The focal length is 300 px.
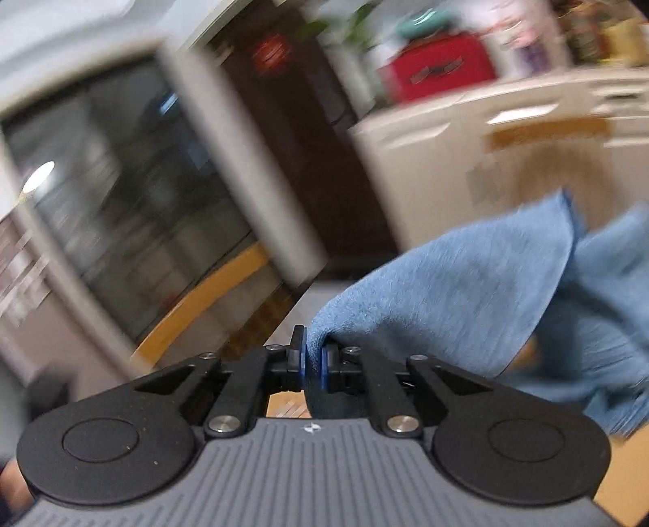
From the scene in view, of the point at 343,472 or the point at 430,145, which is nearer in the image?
the point at 343,472

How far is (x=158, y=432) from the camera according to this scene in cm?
4.8

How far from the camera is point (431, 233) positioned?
1265mm

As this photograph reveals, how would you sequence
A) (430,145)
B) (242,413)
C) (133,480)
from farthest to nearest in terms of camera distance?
(430,145), (242,413), (133,480)

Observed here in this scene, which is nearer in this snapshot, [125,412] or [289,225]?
[125,412]

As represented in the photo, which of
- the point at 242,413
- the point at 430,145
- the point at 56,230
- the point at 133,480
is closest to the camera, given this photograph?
the point at 133,480

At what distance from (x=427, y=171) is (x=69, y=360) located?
224.0 cm

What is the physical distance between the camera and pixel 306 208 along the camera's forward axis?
7.242 feet

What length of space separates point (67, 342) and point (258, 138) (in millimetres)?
1915

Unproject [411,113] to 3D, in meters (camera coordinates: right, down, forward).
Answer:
(0.354, -0.554, 0.936)

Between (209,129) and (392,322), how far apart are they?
2101 millimetres

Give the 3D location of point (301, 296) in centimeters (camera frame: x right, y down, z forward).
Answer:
(-8.2, 21.6, 226.3)

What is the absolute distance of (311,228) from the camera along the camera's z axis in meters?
2.301

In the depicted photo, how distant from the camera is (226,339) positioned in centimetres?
222.0

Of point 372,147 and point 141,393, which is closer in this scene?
point 141,393

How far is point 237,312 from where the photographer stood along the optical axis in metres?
2.275

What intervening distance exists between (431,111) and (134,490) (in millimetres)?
1136

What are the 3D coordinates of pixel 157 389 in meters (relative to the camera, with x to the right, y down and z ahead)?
(-0.043, 0.034, 0.069)

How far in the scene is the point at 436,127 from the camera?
93.7 centimetres

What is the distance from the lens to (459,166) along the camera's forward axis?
99.1 centimetres

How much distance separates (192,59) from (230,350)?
2.191 m

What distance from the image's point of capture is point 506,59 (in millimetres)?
669

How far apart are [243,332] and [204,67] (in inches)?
79.57
